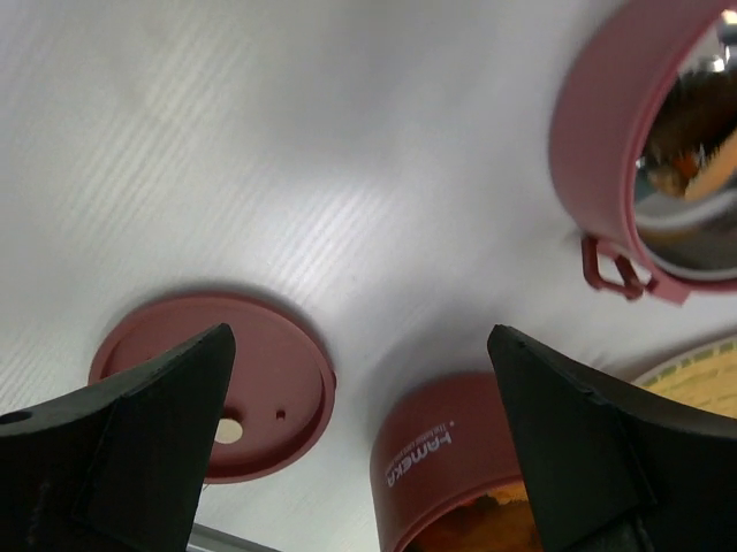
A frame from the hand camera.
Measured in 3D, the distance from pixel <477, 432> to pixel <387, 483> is 6.3 centimetres.
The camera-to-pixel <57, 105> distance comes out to 20.1 centimetres.
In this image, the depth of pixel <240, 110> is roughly 21.2 centimetres.
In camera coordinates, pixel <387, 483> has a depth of 26.7 centimetres.
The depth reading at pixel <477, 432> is 25.3 centimetres.
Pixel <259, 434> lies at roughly 30.5 centimetres from the camera.
